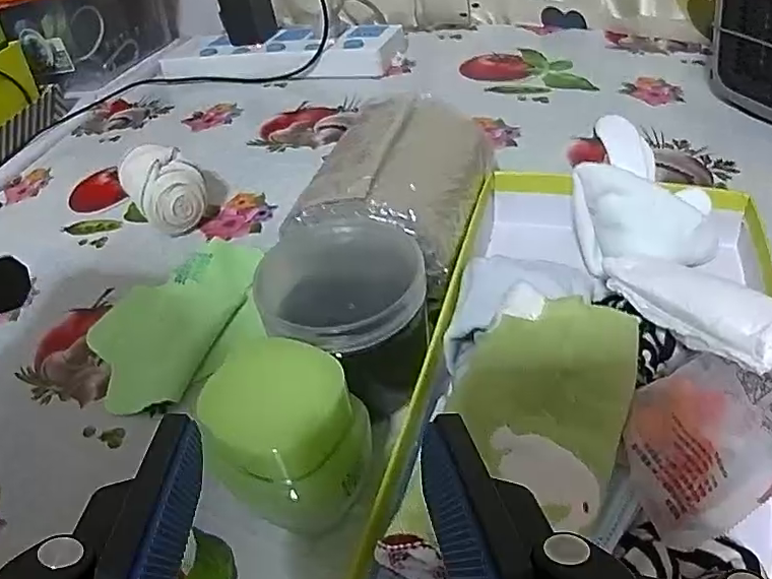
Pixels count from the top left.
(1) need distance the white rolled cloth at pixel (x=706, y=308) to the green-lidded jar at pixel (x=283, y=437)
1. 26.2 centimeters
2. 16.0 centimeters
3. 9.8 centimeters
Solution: 2
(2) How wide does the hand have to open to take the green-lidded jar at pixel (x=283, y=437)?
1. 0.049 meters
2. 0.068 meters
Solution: 2
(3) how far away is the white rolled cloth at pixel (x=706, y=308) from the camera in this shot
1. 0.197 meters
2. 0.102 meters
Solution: 1
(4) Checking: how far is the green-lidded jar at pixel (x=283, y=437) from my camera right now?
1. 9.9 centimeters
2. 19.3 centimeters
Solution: 2
